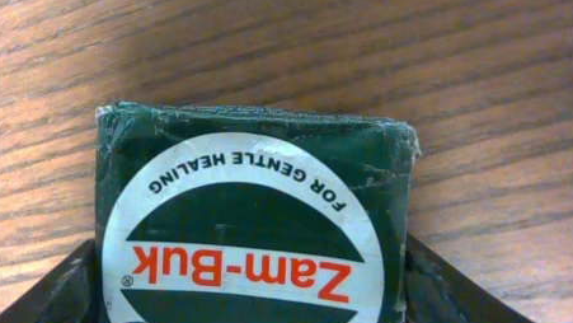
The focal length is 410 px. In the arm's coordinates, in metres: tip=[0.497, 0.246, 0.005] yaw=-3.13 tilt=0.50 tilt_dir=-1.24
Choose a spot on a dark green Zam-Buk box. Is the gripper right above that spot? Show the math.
Dark green Zam-Buk box: pixel (252, 195)
Going straight down, the gripper lands at: (231, 273)
Offset right in the picture ≈ 0.007 m
Offset up in the picture ≈ 0.020 m
Picture right, in the arm's axes = (cos(yaw), sin(yaw)) = (cos(-3.13), sin(-3.13)) = (-1.000, -0.012)
Picture up, in the arm's axes = (-sin(yaw), cos(yaw)) = (0.012, -1.000)
Move = offset right · picture right + offset up · picture up = 0.007 · (-1.000, -0.012) + 0.020 · (0.012, -1.000) = (-0.007, -0.020) m
Goal = tip + move = (0.497, 0.246) + (-0.007, -0.020) = (0.490, 0.226) m
Distance to move = √((-0.007)² + (-0.020)²) = 0.021 m
Lined up (within 0.02 m)? 0.021 ≥ 0.02, so no
